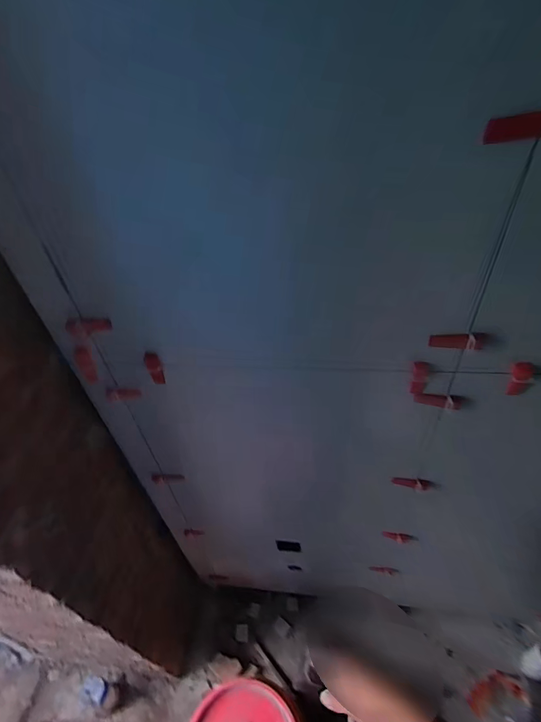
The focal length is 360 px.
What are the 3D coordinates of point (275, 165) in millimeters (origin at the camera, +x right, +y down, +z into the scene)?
(11, -393, 717)

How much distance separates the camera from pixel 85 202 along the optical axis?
0.752 m

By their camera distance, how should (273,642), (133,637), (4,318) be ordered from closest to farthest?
(4,318)
(133,637)
(273,642)

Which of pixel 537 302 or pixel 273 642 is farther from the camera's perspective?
pixel 273 642

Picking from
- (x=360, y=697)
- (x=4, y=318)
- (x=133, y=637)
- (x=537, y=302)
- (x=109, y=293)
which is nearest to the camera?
(x=4, y=318)

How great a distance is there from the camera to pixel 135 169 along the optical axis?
0.766 m

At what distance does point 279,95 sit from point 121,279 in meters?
0.502

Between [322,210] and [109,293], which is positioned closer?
[322,210]

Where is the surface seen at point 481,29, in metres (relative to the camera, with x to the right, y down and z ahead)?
(0.270, -0.424, 0.457)

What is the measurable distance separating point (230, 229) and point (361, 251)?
1.031 feet

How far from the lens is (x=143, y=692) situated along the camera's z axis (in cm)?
123.3

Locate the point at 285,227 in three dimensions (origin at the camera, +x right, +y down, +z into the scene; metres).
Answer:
(0.030, -0.271, 0.728)

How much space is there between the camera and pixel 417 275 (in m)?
0.523

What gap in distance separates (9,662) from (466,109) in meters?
2.051

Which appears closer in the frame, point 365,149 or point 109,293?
point 365,149

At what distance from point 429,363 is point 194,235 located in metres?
0.566

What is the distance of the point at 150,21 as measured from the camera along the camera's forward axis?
666mm

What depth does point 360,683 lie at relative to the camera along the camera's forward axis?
4.012ft

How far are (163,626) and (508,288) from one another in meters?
1.327

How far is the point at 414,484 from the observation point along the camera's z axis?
31.19 inches

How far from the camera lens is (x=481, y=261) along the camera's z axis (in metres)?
0.440

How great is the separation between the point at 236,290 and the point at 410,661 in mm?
1410

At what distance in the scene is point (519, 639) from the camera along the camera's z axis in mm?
1308
